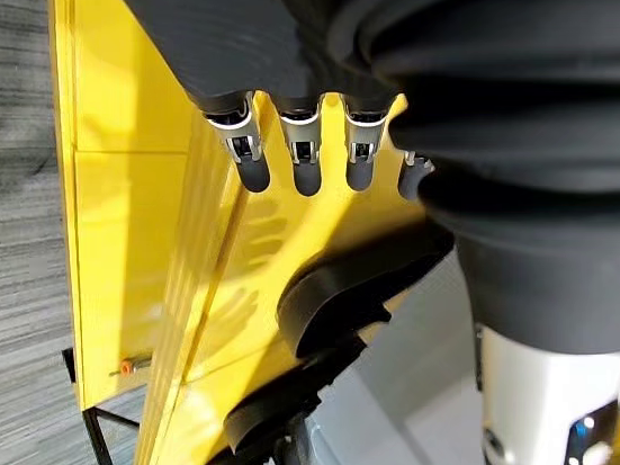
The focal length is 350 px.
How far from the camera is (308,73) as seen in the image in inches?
3.47

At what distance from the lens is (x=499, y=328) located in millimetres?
64

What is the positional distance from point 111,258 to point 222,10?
73.6 cm

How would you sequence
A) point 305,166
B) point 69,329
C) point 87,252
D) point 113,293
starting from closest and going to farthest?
1. point 305,166
2. point 87,252
3. point 113,293
4. point 69,329

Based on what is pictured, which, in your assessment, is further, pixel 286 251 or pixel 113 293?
pixel 113 293

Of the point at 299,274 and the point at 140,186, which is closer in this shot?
the point at 299,274

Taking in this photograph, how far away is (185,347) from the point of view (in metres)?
0.306

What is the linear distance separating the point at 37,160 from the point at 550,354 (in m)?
0.900

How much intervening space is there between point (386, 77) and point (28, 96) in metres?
0.809

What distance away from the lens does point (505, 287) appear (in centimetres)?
6.0

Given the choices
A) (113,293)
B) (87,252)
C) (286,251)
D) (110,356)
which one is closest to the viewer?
(286,251)

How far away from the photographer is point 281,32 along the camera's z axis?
0.243 ft

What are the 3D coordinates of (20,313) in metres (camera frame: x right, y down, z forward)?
(-0.735, 0.208, 0.917)

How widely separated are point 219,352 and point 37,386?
113.7cm

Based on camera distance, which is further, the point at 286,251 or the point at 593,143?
the point at 286,251

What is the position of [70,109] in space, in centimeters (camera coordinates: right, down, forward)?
(-32.5, -16.5, 51.0)

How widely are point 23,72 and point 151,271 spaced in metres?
0.409

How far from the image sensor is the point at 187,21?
2.84 inches

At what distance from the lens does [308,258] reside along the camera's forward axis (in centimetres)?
31.0

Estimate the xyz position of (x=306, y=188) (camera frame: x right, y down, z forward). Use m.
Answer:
(-0.001, -0.021, 0.175)

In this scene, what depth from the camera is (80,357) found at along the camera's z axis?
0.825m

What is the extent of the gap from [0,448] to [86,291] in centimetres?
98.6

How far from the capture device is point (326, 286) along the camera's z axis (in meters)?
0.304
